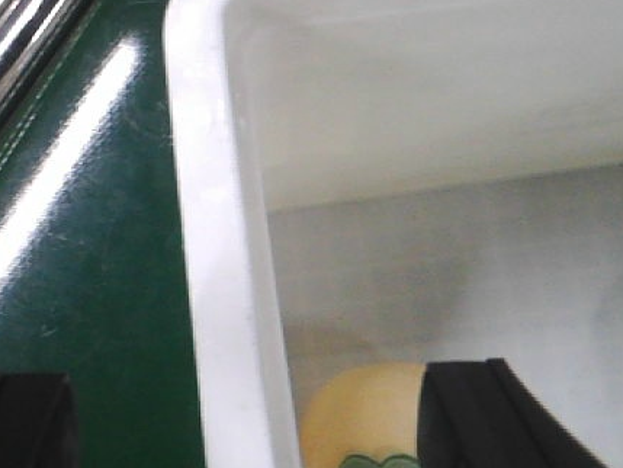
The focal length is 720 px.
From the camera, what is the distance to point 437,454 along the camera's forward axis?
0.346ft

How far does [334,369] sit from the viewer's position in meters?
0.37

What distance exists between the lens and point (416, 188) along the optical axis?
38.5 cm

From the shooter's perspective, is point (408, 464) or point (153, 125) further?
point (153, 125)

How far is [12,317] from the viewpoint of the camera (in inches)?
14.47

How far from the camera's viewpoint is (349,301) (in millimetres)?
378

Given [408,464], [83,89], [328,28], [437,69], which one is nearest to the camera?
[328,28]

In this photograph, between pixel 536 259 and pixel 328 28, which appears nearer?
pixel 328 28

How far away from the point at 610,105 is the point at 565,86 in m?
0.04

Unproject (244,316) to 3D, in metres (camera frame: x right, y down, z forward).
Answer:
(-0.015, 0.018, 0.159)

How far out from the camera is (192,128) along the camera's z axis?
0.17 m

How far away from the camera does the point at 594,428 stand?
37.2 cm

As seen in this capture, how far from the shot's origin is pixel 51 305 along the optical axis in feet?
1.21

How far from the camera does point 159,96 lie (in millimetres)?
402

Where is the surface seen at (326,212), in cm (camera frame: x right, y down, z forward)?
(0.7, -1.1, 38.8)

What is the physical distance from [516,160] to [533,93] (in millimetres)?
87

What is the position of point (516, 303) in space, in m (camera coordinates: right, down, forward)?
(0.104, 0.035, 0.383)

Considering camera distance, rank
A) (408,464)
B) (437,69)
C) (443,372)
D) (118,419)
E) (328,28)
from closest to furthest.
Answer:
(443,372) < (328,28) < (437,69) < (408,464) < (118,419)

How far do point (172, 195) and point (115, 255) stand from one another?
44mm

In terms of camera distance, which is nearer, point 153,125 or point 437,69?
point 437,69

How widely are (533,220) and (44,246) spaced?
26.0 cm

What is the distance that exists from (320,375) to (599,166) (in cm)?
18.6

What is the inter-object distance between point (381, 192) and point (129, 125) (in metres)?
0.14
